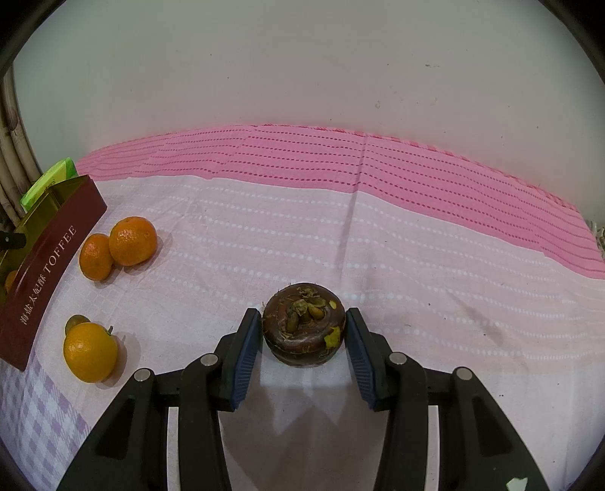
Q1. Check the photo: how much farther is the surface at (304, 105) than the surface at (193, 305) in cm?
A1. 13.9 centimeters

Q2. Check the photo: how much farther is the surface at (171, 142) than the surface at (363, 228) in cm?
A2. 13.4 centimeters

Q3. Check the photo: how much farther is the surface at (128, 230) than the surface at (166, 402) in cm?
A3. 7.3 centimeters

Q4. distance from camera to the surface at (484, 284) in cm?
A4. 13.2 centimeters

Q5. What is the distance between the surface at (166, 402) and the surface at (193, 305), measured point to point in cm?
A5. 7.5 centimeters

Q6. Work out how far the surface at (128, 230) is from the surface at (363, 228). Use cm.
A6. 17.0 centimeters

